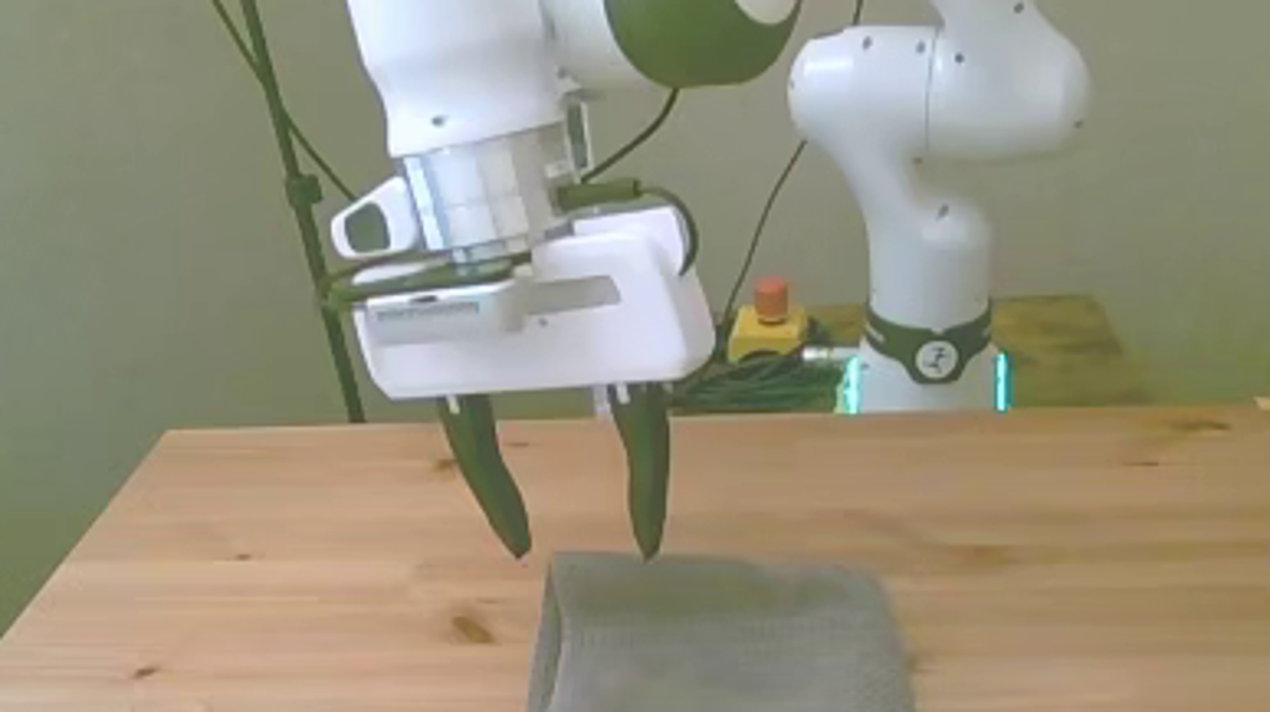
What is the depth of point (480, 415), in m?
0.702
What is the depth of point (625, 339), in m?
0.626
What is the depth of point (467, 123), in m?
0.595
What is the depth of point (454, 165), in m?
0.600
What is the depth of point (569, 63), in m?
0.641
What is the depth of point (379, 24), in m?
0.583
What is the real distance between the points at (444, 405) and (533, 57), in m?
0.191
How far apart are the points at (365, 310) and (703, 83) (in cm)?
21.8
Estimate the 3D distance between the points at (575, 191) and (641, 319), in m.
0.070
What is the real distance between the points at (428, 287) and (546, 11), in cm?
14.9
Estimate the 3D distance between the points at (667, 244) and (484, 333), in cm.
11.4
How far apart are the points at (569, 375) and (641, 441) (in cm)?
4.9
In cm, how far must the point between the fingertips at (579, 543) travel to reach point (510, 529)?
4.1
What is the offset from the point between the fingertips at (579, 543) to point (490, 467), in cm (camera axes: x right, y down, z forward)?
-4.8, -4.1, -0.6
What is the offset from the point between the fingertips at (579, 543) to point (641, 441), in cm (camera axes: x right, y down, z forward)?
3.8, -5.3, -5.2
